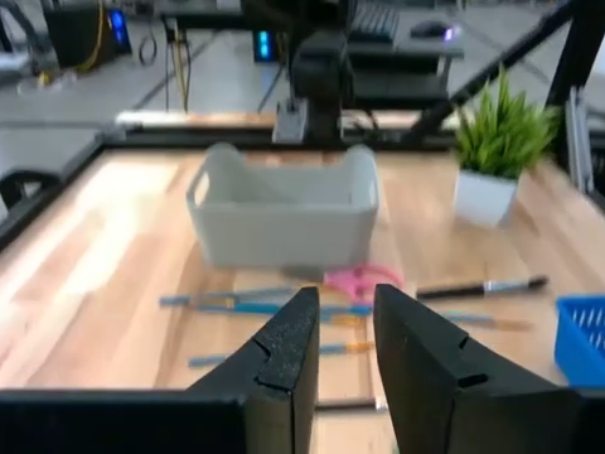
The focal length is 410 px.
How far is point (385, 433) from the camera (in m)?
0.293
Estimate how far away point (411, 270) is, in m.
0.437
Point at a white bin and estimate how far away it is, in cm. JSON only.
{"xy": [288, 215], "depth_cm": 39.9}
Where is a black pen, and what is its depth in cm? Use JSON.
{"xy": [495, 285], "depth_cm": 40.4}
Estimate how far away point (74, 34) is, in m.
3.983
